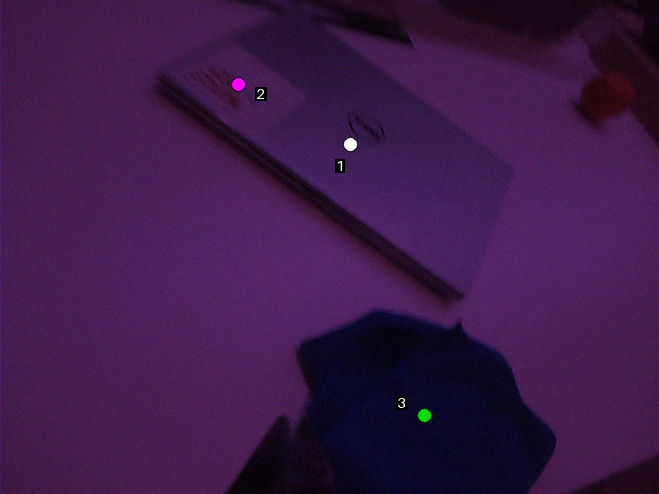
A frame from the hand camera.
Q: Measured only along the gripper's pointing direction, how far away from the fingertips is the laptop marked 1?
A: 36.6 cm
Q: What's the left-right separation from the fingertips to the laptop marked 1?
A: 1.7 cm to the right
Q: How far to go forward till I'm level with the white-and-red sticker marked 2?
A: 37.2 cm
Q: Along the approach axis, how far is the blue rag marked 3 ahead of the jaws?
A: 15.7 cm
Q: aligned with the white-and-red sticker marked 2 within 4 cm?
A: no
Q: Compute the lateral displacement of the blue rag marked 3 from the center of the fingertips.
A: 6.6 cm to the right
